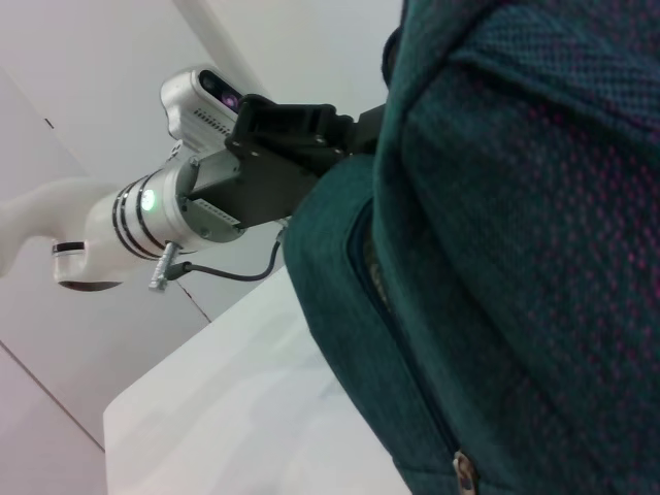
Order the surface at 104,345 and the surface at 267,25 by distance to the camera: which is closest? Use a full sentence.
Between the surface at 104,345 and the surface at 267,25, the one more in the foreground is the surface at 267,25.
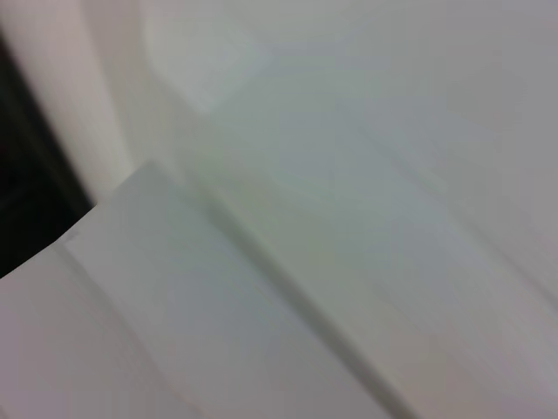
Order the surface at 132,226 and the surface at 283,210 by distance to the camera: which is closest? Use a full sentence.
Between the surface at 132,226 and the surface at 283,210, the one more in the foreground is the surface at 283,210.
